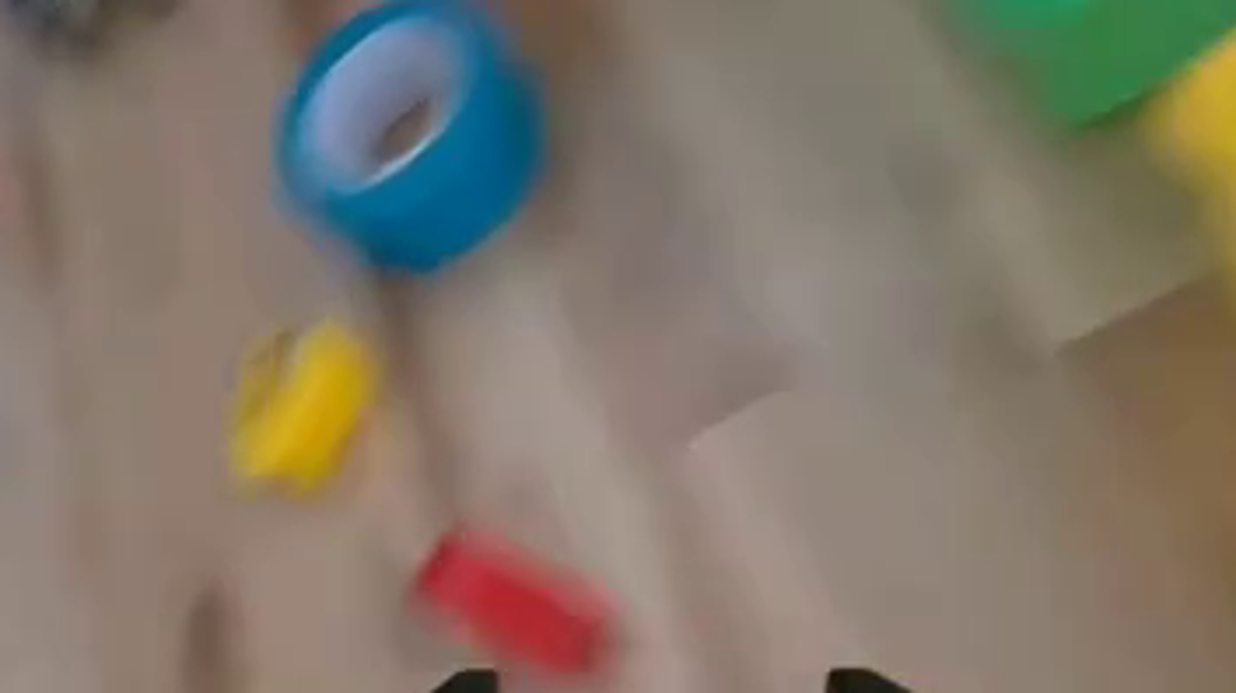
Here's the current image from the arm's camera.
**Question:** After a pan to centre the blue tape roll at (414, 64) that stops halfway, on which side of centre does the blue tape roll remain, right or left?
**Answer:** left

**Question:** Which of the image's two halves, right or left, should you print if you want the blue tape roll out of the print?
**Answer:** right

